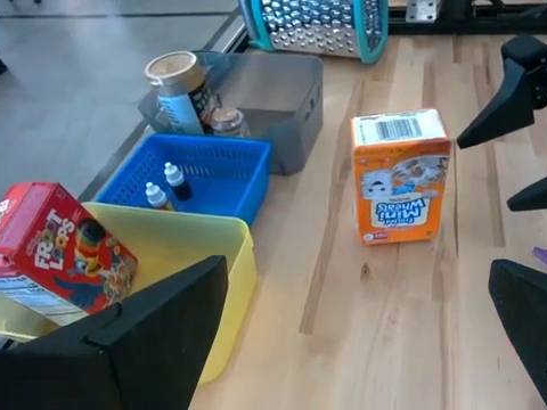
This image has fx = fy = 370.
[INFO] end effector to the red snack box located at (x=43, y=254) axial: 0.138m
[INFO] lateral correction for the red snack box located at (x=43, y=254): left
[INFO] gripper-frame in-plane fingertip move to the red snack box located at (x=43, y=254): 0.214m left and 0.066m down
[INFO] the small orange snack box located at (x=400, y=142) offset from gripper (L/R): 0.042m right
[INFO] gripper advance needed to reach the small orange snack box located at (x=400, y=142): 0.171m
